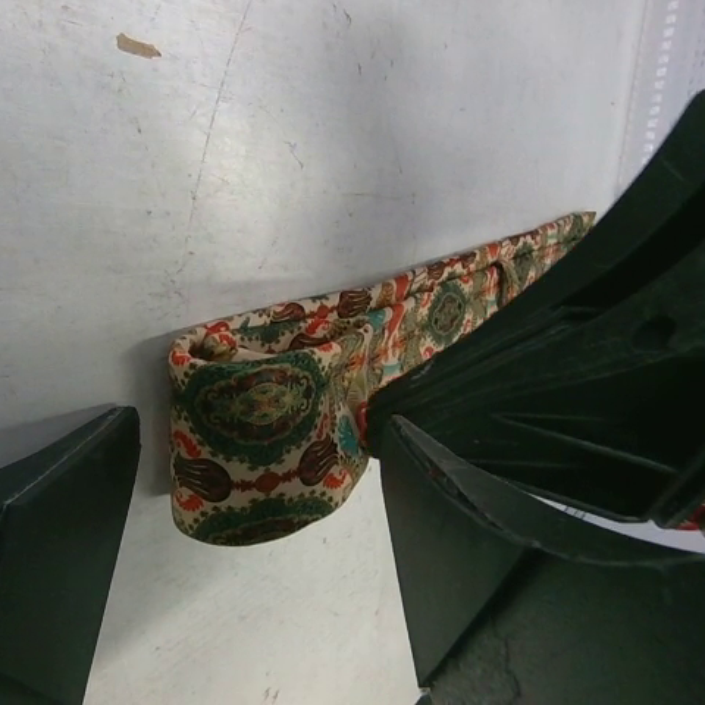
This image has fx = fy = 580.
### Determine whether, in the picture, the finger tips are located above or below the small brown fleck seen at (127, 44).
In the picture, the finger tips are below the small brown fleck seen at (127, 44).

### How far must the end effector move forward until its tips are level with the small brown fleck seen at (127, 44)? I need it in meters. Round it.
0.06 meters ahead.

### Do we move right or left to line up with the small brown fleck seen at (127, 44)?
I'm going with left.

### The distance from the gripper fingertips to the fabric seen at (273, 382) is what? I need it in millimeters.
Roughly 18 millimeters.

